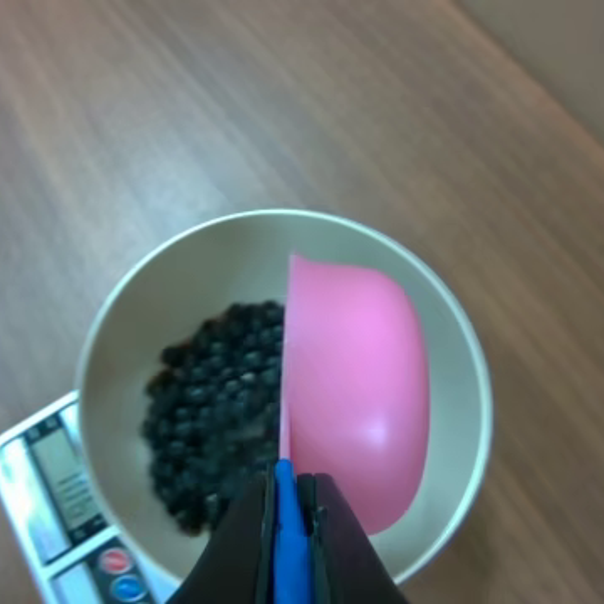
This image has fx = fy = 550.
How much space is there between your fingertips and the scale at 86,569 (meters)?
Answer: 0.221 m
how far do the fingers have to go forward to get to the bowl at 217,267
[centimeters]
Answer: 18.6 cm
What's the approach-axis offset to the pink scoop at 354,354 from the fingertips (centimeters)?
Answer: 3.6 cm
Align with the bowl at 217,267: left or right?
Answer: Left
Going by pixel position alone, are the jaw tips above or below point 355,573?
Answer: Above
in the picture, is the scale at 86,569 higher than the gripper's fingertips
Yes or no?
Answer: No
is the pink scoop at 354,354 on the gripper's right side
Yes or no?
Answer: Yes
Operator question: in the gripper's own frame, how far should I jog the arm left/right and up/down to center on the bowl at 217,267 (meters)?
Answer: Left by 0.039 m, then down by 0.028 m
